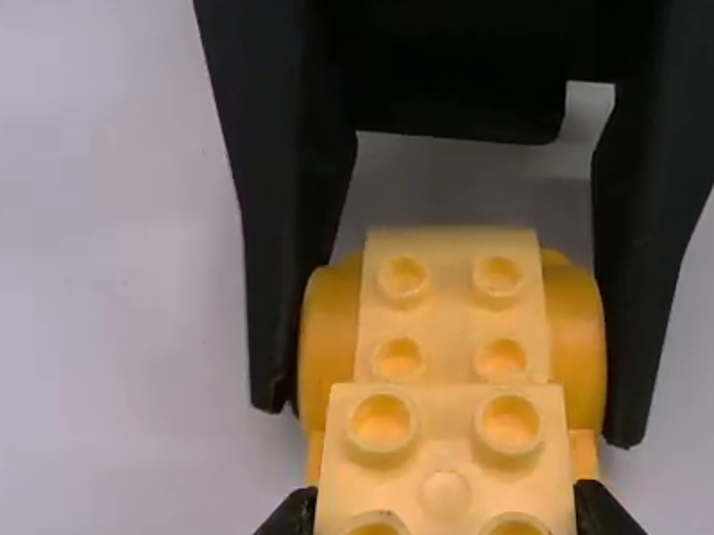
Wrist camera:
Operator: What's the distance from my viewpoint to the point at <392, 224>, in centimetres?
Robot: 18.1 centimetres.
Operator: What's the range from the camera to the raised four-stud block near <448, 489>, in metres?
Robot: 0.088 metres.
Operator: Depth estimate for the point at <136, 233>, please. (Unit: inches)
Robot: 7.4 inches.
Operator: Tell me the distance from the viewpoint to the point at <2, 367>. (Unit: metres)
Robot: 0.169 metres.
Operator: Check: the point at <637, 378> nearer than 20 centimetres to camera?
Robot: Yes.
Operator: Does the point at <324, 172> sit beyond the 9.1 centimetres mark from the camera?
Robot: Yes.
